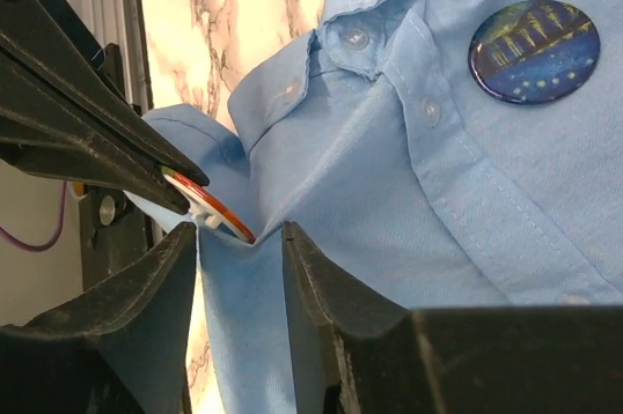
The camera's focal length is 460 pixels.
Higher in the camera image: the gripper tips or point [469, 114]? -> point [469, 114]
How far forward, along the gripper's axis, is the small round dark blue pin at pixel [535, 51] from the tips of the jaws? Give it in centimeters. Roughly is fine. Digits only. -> 6
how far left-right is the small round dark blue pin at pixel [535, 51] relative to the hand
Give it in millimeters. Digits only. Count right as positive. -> +113
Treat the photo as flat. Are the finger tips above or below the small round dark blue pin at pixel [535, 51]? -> below
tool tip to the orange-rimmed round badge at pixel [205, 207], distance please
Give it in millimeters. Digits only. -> 16
